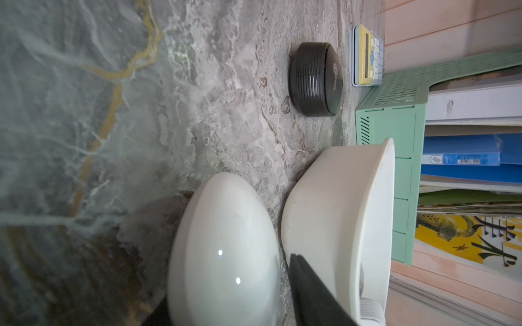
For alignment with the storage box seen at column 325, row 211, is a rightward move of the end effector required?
yep
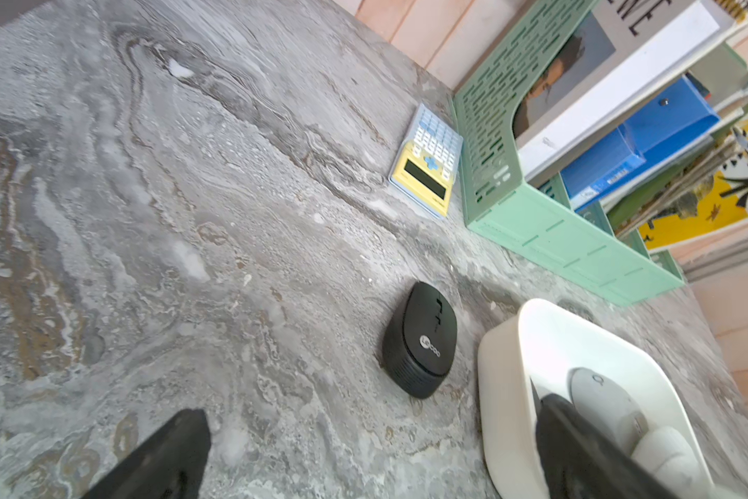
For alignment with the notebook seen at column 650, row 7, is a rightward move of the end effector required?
yep
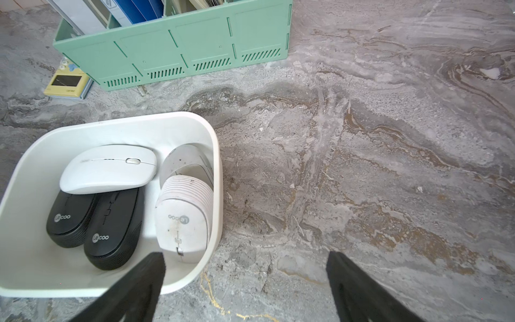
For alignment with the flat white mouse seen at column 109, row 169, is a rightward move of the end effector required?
nope
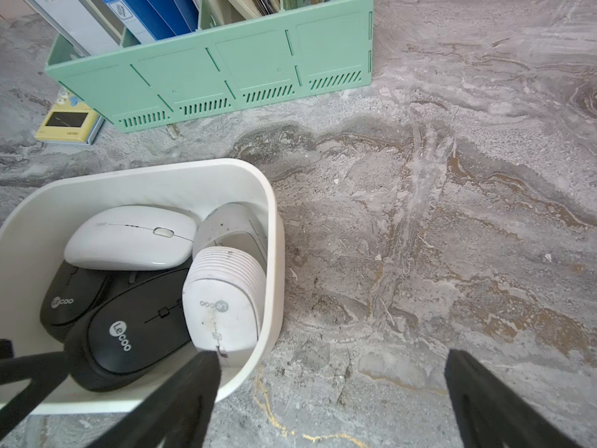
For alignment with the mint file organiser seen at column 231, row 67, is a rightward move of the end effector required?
nope
